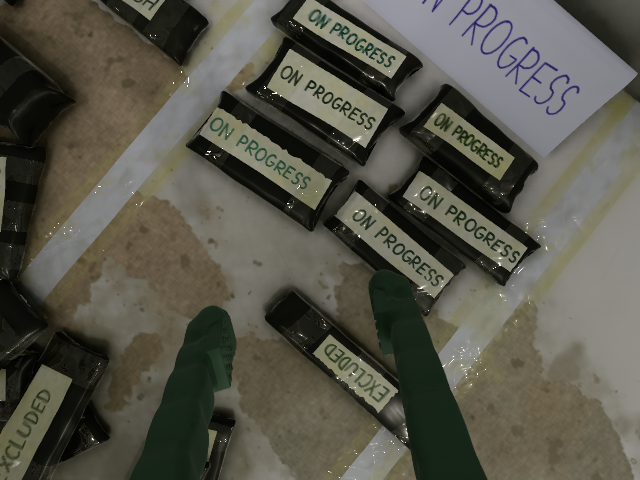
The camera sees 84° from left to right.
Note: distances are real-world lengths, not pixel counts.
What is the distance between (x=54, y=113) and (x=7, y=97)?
2.8 cm

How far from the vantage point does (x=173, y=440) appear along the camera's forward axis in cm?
8.9

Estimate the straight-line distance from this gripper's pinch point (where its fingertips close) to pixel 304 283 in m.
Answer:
0.111

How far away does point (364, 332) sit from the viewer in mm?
280

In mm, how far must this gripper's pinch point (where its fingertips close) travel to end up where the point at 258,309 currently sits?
118

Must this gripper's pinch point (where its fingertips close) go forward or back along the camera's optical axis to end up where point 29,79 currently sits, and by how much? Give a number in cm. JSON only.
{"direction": "forward", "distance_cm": 8.0}

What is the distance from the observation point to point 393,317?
130 millimetres

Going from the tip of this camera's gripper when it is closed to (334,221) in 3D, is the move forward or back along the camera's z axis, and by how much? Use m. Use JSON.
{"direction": "forward", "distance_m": 0.099}

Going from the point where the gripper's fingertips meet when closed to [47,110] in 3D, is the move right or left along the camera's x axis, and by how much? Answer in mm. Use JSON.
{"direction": "left", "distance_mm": 194}

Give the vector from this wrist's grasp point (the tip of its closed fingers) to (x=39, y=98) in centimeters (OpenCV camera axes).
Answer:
(-19.2, -13.6, 8.3)

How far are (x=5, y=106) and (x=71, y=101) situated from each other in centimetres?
4.0

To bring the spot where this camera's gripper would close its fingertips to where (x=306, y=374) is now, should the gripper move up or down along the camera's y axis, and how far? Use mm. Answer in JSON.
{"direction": "down", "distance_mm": 71}

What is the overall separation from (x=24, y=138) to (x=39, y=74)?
4.7 centimetres

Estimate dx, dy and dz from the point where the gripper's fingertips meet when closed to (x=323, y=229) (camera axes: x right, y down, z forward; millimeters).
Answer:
(11, -43, 112)

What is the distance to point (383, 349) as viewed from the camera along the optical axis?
0.135 metres

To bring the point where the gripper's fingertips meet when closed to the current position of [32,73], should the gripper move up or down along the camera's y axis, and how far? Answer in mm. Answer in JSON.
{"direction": "up", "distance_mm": 153}

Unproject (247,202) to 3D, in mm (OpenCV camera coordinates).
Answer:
(-58, -30, 281)

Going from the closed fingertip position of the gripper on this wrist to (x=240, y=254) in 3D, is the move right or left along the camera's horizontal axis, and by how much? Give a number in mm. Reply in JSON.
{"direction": "left", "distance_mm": 54}

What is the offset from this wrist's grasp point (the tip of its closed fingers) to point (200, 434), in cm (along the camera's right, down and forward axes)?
(-2.4, 1.8, -7.3)

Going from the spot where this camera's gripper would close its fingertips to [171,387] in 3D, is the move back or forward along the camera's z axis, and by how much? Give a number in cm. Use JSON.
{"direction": "back", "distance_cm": 5.8}
